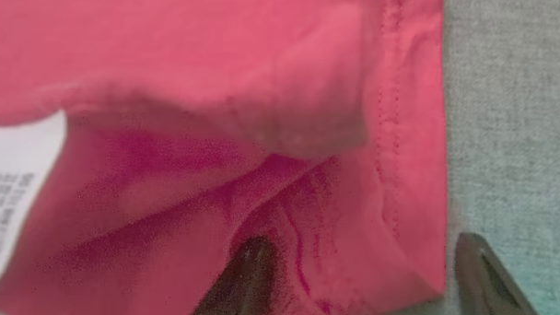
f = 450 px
Looking at point 212,202 and point 227,46, the camera sits closer to point 212,202.
Seen from the camera, point 226,59 lies at a depth of 13.2 centimeters.
Going straight from point 212,202 to point 227,46 covers 5.4 centimeters.
When point 120,58 and point 505,261 are compared by camera distance, the farther is point 120,58.
From the viewpoint of this photo, point 137,157 is 8.6 centimeters away.
Point 463,262 has a depth from the camera of 8.9 centimeters.
